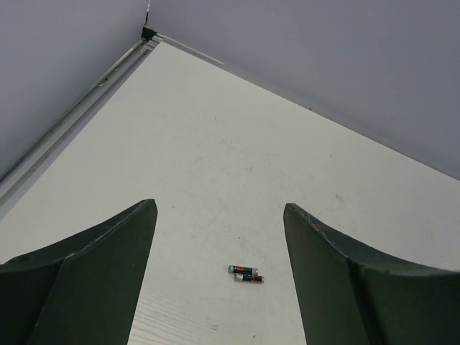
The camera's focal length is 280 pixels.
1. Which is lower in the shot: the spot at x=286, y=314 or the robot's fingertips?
the spot at x=286, y=314
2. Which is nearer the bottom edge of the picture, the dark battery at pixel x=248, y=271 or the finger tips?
the dark battery at pixel x=248, y=271
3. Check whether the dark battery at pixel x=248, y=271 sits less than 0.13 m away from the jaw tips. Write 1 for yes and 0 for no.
0
